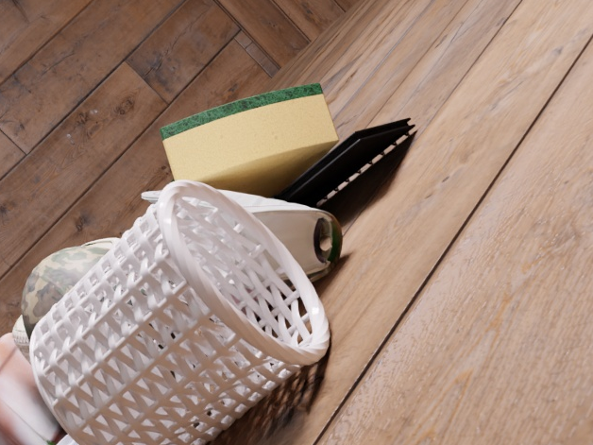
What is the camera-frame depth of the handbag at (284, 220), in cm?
92.9
